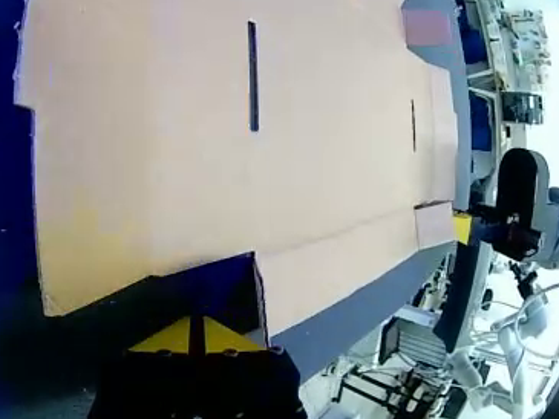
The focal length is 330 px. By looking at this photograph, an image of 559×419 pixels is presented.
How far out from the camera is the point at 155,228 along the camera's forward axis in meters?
0.091

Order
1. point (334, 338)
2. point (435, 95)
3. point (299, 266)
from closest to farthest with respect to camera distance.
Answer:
1. point (299, 266)
2. point (334, 338)
3. point (435, 95)

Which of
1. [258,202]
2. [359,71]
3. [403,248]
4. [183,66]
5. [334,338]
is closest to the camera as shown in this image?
[183,66]

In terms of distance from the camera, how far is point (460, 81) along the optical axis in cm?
48.8

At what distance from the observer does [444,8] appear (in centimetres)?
44.2

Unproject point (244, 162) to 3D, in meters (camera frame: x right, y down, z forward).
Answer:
(-0.012, -0.017, 0.114)

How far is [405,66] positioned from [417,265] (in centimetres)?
19.3

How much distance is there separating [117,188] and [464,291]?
1.395 metres

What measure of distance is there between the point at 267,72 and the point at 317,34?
1.85 inches

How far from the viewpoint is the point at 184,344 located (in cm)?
8.2

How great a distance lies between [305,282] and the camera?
0.497 feet

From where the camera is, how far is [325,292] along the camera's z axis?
0.167 metres

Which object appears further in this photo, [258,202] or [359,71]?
[359,71]

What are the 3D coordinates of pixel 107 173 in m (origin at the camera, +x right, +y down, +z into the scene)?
(-0.045, -0.010, 0.077)

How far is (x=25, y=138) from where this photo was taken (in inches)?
2.34

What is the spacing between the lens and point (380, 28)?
20.1 centimetres

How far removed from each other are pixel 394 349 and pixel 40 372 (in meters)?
2.048

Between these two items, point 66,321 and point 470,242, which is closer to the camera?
point 66,321

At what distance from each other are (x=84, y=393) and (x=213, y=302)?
57 millimetres

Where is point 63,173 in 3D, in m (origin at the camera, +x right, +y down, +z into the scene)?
(-0.054, -0.009, 0.068)

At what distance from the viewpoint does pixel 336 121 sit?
6.23 inches

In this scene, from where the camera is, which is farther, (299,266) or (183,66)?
(299,266)
